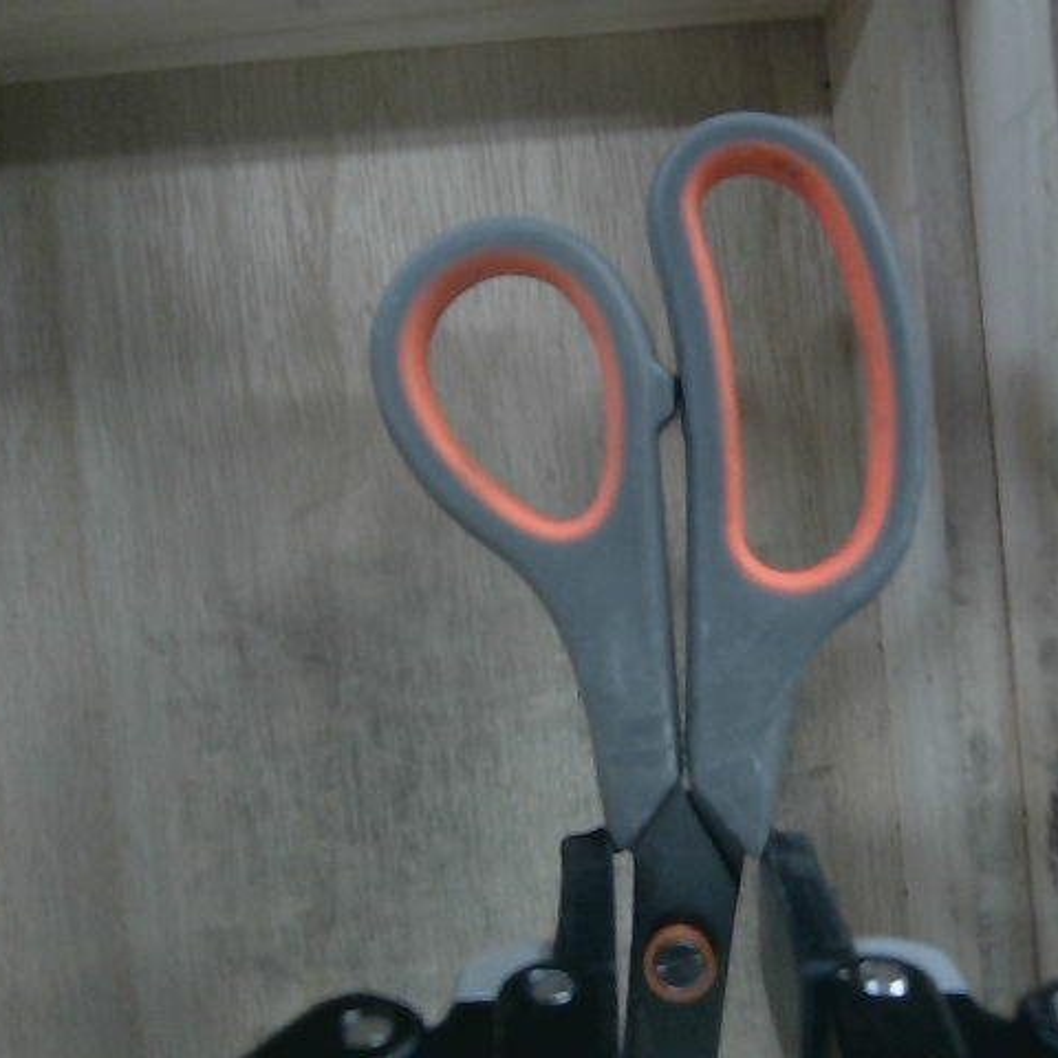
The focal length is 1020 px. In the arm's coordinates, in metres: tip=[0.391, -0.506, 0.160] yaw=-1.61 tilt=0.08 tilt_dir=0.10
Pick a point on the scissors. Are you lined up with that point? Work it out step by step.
Scissors: at (686, 799)
Where the gripper would land: (686, 901)
Gap right in the image ≈ -0.001 m
Gap up in the image ≈ 0.021 m
Image right, in the arm's axes = (cos(yaw), sin(yaw)) = (cos(-1.61), sin(-1.61)) = (-0.039, -0.999)
Image up, in the arm's axes = (-sin(yaw), cos(yaw)) = (0.999, -0.039)
Move = gap right * image right + gap up * image up = -0.001 * (-0.039, -0.999) + 0.021 * (0.999, -0.039) = (0.021, 0.000) m
Goal = tip + move = (0.391, -0.506) + (0.021, 0.000) = (0.412, -0.506) m
Distance to move = sqrt(0.021^2 + 0.000^2) = 0.021 m
Lined up (within 0.02 m)? 0.021 >= 0.02, so no
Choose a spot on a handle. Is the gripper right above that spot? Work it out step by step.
Handle: at (761, 618)
Where the gripper would land: (686, 901)
Gap right in the image ≈ 0.010 m
Gap up in the image ≈ 0.046 m
Image right, in the arm's axes = (cos(yaw), sin(yaw)) = (cos(-1.61), sin(-1.61)) = (-0.039, -0.999)
Image up, in the arm's axes = (-sin(yaw), cos(yaw)) = (0.999, -0.039)
Move = gap right * image right + gap up * image up = 0.010 * (-0.039, -0.999) + 0.046 * (0.999, -0.039) = (0.046, -0.012) m
Goal = tip + move = (0.391, -0.506) + (0.046, -0.012) = (0.437, -0.518) m
Distance to move = sqrt(0.046^2 + (-0.012)^2) = 0.048 m
Lined up (within 0.02 m)? 0.048 >= 0.02, so no
